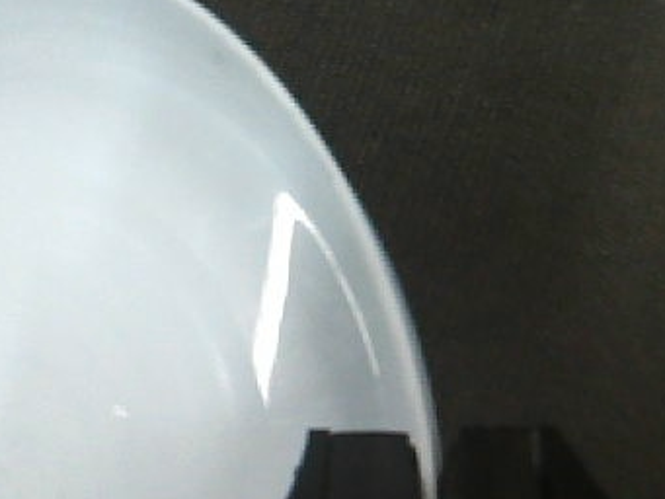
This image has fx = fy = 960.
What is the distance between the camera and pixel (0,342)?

17.3 cm

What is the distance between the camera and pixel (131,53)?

16.4 cm

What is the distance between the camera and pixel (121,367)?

16.4 cm

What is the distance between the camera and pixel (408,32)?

25.3 cm

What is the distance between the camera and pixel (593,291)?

23.5 cm

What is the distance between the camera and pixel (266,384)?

15.3 cm

